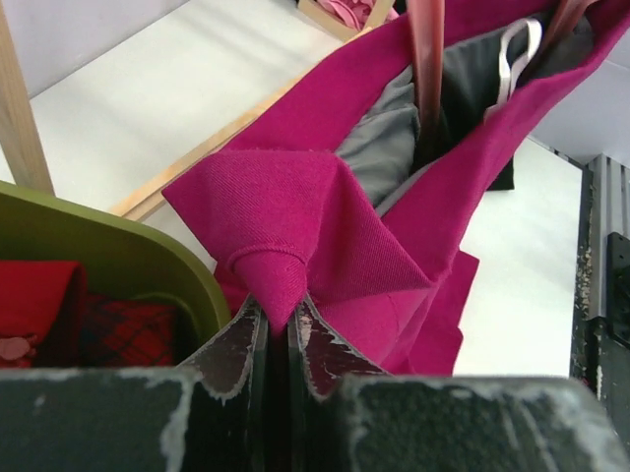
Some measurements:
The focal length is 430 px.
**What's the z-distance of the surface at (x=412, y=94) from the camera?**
21.4 centimetres

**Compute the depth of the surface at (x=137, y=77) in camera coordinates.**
53.2 centimetres

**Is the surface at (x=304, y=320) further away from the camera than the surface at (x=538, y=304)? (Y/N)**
N

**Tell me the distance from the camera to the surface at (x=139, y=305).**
25.5 centimetres

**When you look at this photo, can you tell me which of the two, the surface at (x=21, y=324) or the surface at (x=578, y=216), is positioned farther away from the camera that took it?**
the surface at (x=578, y=216)

